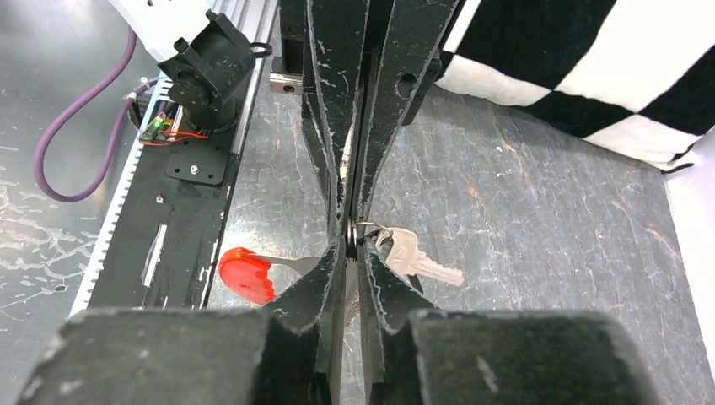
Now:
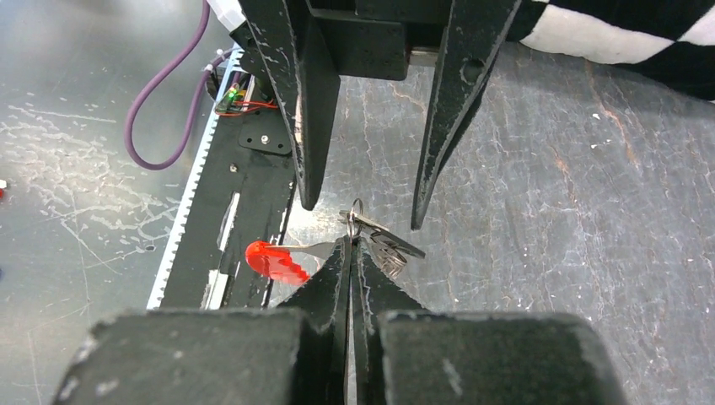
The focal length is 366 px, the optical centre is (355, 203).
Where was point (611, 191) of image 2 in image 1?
[514, 214]
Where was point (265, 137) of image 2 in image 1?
[194, 168]
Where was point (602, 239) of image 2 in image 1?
[509, 256]
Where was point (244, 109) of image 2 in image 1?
[172, 139]
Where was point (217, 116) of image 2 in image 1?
[141, 145]
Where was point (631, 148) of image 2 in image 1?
[527, 177]
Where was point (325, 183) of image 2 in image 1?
[257, 212]
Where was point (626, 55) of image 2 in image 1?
[518, 99]
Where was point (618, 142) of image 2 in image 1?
[517, 171]
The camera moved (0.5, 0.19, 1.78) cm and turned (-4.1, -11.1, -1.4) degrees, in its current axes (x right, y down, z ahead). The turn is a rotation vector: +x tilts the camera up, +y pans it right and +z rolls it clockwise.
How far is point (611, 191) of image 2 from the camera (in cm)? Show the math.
Same point in image 1: (514, 214)
Lens distortion: small
Without the rotation = (514, 214) rotated by (4.1, 11.1, 1.4) degrees = (607, 193)
Parallax in x = 607 - 611 = -4 px, too small to triangulate
Depth by eye ≈ 46.7 cm
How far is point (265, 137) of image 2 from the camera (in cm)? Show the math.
Same point in image 1: (194, 168)
Lens distortion: small
Without the rotation = (194, 168) rotated by (4.1, 11.1, 1.4) degrees = (273, 141)
Parallax in x = 273 - 265 = 8 px, too small to triangulate
Depth by eye ≈ 45.4 cm
